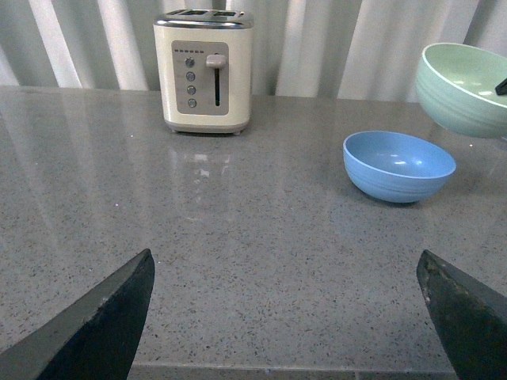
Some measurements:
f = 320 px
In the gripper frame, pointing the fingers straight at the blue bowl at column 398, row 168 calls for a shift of 7.7 in to the right and 4.7 in down.
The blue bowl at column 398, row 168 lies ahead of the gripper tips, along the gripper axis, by 12.7 in.
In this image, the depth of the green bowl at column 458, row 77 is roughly 16.3 in.
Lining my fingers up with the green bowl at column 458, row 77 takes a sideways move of 10.3 in to the right.
